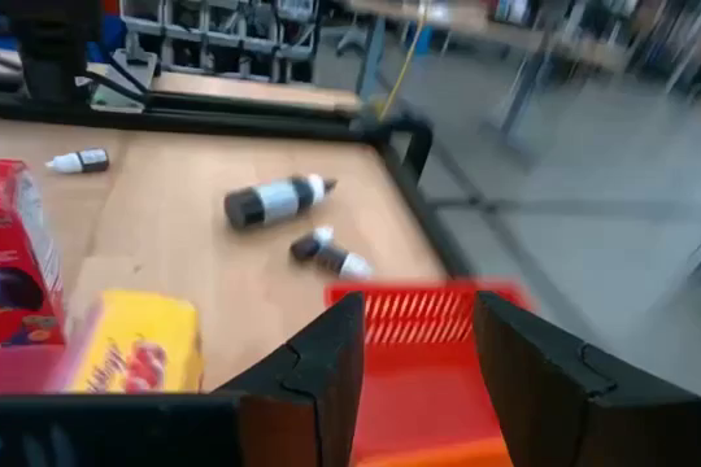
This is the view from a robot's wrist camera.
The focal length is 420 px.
Is the small bottle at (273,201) narrower than a width of 7 cm? True or false? Answer: true
The small bottle won't move. To reach it, does the orange bin at (429,426) go up or down in the image? Answer: up
So in this shot, is the small bottle right or left of the orange bin at (429,426)? Answer: left
